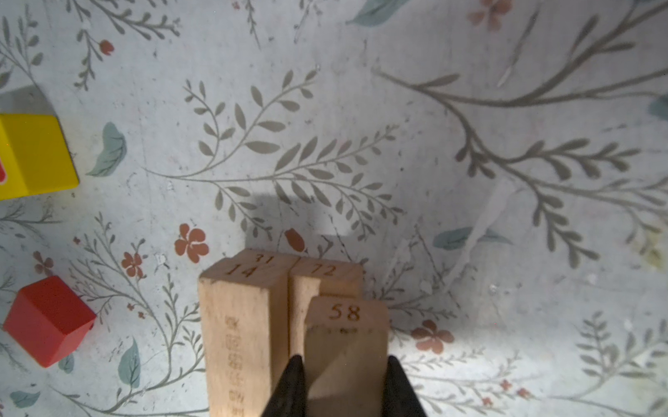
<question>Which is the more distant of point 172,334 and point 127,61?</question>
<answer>Point 172,334.</answer>
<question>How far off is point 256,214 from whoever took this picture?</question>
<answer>Close to 11.2 cm.</answer>
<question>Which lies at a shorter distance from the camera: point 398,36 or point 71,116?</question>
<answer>Closer: point 398,36</answer>
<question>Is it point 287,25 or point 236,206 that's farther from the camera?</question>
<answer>Point 236,206 is more distant.</answer>
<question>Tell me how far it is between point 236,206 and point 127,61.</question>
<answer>approx 6.6 cm</answer>
